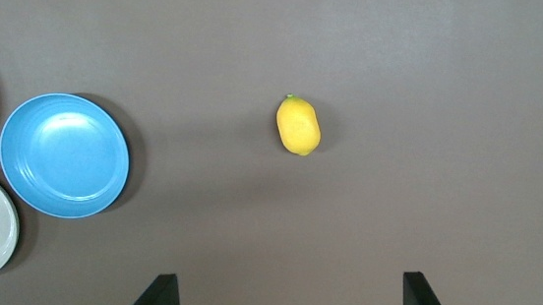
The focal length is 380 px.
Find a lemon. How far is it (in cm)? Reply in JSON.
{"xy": [300, 135], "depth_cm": 55.6}
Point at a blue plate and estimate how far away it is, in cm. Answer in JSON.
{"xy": [64, 152], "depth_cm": 60.5}
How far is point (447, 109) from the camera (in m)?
0.599
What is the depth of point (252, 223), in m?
0.638
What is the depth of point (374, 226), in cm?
63.6
